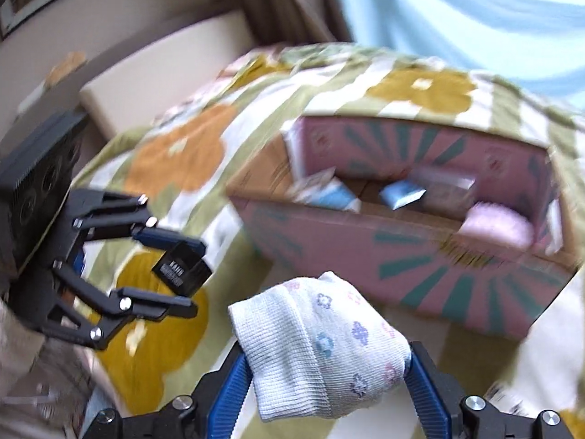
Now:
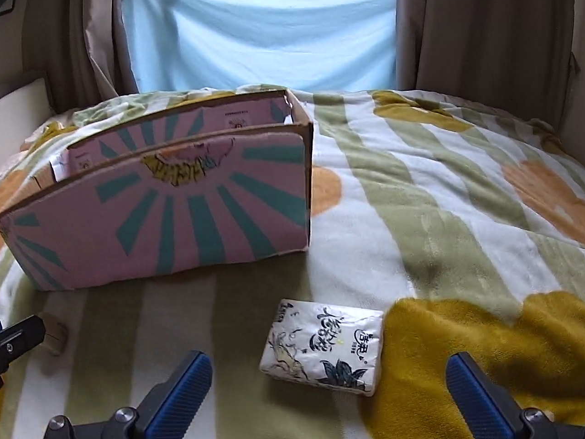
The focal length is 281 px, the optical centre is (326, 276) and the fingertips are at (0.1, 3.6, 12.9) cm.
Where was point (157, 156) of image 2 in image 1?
[449, 239]
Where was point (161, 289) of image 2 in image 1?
[398, 315]
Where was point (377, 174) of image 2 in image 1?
out of view
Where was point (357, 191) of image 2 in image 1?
[578, 279]
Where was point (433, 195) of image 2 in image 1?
out of view
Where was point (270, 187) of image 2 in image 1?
[526, 294]
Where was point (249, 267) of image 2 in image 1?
[478, 333]
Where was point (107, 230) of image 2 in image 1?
[369, 259]
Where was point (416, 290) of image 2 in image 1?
[574, 405]
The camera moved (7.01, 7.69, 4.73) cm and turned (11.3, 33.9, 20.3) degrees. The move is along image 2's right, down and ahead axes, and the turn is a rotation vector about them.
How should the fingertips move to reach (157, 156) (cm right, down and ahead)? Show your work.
In image 1: (449, 239)
Lens distortion: too large to triangulate
Depth by eye: about 13.8 cm
Right of the camera: about -10.4 cm
Down from the camera: about -7.3 cm
Offset = (right, down, depth) - fingertips = (-10.4, -7.3, 13.8) - (0.1, 3.6, 12.9) = (-10.5, -10.9, 0.9) cm
If I closed now, would that point be between the fingertips? no
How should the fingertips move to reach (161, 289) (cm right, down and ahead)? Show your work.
In image 1: (398, 315)
Lens distortion: too large to triangulate
Depth by eye: about 19.9 cm
Right of the camera: about -13.3 cm
Down from the camera: about 1.1 cm
Offset = (right, down, depth) - fingertips = (-13.3, 1.1, 19.9) - (0.1, 3.6, 12.9) = (-13.4, -2.5, 7.0) cm
If I closed now, would that point be between the fingertips? no
